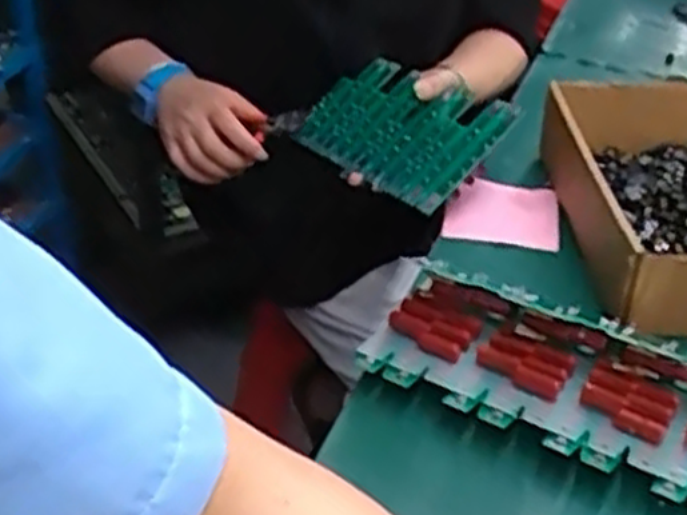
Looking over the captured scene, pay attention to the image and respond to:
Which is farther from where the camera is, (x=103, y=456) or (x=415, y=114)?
(x=415, y=114)

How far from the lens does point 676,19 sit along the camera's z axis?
1.027m

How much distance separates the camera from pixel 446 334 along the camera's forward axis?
585 millimetres

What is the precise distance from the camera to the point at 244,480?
0.308m

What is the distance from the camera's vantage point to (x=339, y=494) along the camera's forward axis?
0.319 metres

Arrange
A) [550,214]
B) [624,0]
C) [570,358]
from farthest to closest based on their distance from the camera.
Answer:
1. [624,0]
2. [550,214]
3. [570,358]

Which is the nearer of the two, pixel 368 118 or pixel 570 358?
pixel 570 358

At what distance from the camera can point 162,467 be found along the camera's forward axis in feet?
0.928

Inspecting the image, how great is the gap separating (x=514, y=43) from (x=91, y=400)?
0.755m

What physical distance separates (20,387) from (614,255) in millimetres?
459

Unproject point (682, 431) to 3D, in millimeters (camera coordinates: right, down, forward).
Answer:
(183, 94, 530)

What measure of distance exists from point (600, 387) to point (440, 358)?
93 mm

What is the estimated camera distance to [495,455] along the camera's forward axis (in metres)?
0.548

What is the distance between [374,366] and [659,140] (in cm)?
38.4

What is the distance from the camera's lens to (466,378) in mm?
567

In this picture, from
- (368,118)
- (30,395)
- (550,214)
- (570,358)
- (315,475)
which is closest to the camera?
(30,395)

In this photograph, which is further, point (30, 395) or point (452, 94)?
point (452, 94)

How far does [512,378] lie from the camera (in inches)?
22.01

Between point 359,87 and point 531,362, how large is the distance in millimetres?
374

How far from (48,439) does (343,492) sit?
0.337 ft

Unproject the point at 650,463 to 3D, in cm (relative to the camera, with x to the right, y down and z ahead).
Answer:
(16.4, 11.0, 52.3)

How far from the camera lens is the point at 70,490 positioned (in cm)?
26.5

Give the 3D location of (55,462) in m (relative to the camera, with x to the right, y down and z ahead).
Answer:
(-0.075, 0.053, 0.260)
